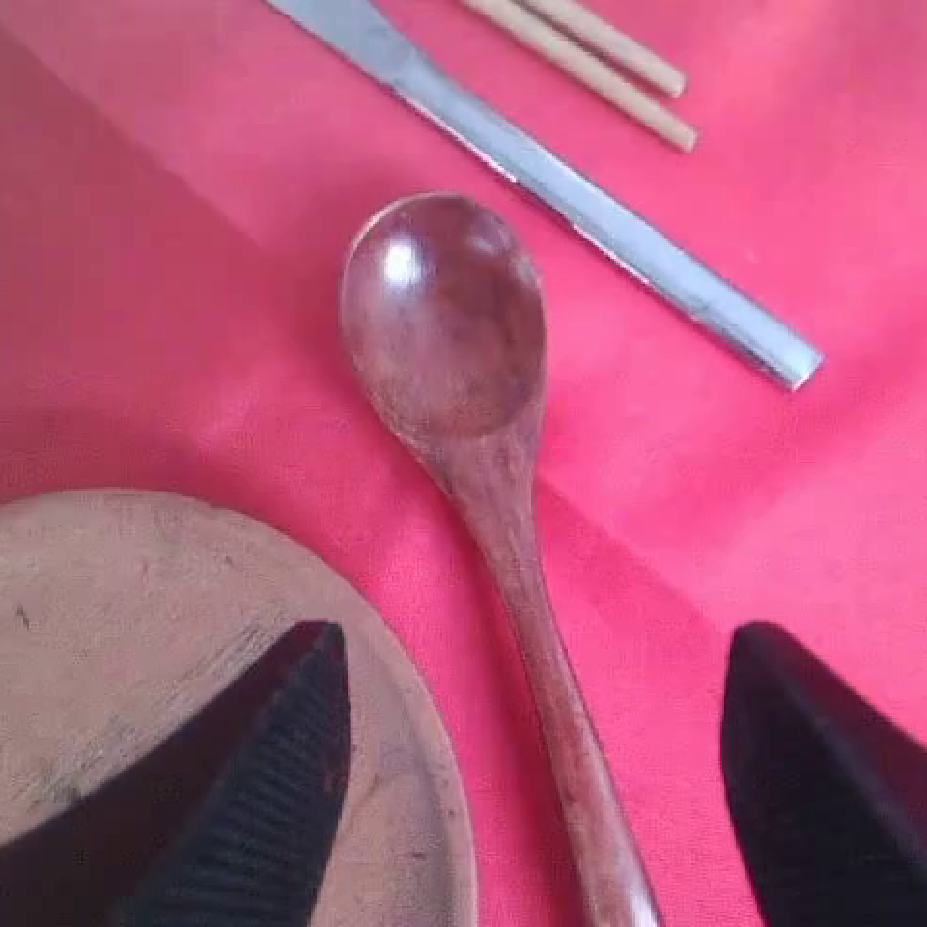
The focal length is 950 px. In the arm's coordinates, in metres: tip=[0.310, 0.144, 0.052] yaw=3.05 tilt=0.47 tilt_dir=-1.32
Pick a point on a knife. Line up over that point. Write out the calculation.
Knife: pixel (350, 28)
Going straight down, the gripper lands at: (592, 628)
Offset right in the image ≈ -0.056 m
Offset up in the image ≈ 0.130 m
Image right, in the arm's axes = (cos(yaw), sin(yaw)) = (cos(3.05), sin(3.05)) = (-0.996, 0.091)
Image up, in the arm's axes = (-sin(yaw), cos(yaw)) = (-0.091, -0.996)
Move = offset right × image right + offset up × image up = -0.056 × (-0.996, 0.091) + 0.130 × (-0.091, -0.996) = (0.044, -0.135) m
Goal = tip + move = (0.310, 0.144) + (0.044, -0.135) = (0.354, 0.009) m
Distance to move = √(0.044² + (-0.135)²) = 0.142 m
Already lined up (within 0.02 m)? 0.142 ≥ 0.02, so no
